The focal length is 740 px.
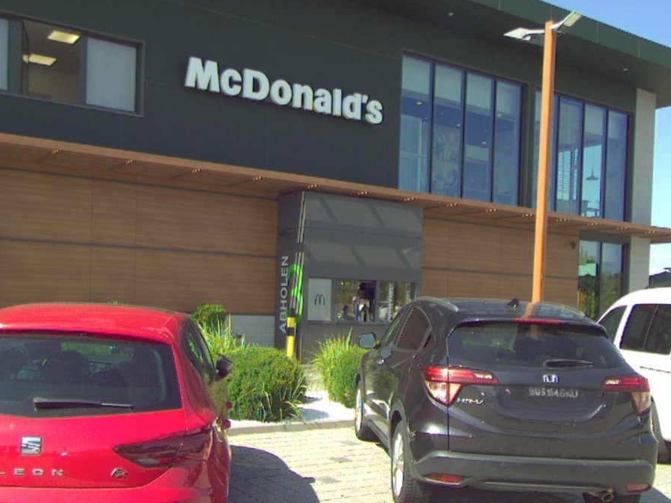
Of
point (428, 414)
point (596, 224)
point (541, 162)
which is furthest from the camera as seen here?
point (596, 224)

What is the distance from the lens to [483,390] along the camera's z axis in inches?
198

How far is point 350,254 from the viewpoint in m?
17.6

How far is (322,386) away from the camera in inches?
421

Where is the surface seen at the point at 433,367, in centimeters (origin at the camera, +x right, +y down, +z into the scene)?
(69, 79, 528)

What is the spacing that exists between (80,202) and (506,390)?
11.8m

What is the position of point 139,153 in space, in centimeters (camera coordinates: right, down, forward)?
(-375, -181, 1412)

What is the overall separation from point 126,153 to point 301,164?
17.2ft

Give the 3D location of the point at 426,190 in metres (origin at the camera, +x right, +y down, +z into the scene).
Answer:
(2.18, -1.40, 18.56)

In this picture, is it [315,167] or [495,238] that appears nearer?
[315,167]

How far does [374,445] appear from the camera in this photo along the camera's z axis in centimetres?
762

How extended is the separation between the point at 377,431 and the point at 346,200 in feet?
36.0

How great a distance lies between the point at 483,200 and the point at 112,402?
1736 cm

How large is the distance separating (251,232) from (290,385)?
8.98 metres

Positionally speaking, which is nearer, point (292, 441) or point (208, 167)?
point (292, 441)

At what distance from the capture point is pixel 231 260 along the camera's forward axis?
17031 mm

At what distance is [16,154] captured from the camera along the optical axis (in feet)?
46.5

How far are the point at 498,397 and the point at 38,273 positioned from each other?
11.7 m

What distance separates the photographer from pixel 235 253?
1712 cm

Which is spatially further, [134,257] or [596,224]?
[596,224]

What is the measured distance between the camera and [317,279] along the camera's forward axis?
56.7 feet

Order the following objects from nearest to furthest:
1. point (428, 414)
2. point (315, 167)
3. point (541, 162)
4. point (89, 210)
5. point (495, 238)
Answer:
point (428, 414)
point (541, 162)
point (89, 210)
point (315, 167)
point (495, 238)

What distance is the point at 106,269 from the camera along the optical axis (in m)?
15.2
